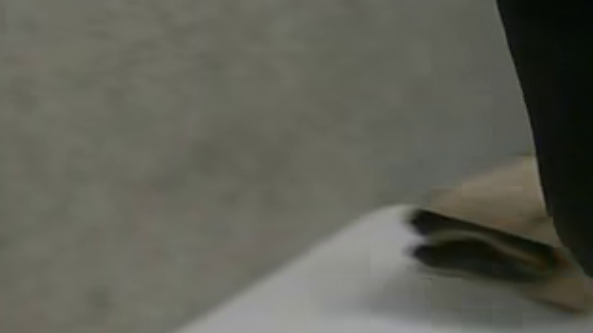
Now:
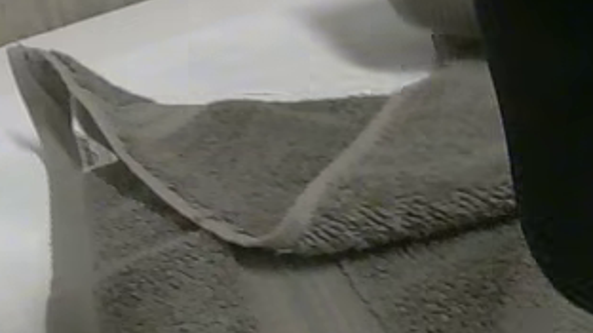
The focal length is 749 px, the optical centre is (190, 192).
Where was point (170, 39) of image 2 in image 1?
out of view
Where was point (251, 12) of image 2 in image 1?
out of view
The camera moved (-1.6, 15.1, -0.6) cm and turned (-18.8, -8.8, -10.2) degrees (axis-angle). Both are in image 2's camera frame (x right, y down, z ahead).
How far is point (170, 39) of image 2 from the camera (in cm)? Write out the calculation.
In image 1: out of view, so can't triangulate
Estimated depth ≈ 59.5 cm
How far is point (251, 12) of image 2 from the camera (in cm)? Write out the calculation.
In image 1: out of view, so can't triangulate
Estimated depth ≈ 61.7 cm
